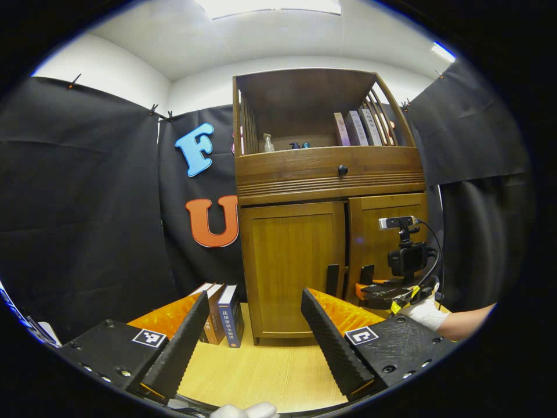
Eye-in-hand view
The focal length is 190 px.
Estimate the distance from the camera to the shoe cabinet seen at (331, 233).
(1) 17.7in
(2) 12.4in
1
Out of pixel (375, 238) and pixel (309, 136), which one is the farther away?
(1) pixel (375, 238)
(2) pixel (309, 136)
2
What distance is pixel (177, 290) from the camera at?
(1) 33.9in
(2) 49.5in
1
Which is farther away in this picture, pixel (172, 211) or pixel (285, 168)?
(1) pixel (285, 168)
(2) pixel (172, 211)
2
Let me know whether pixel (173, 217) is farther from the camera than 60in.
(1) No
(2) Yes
1
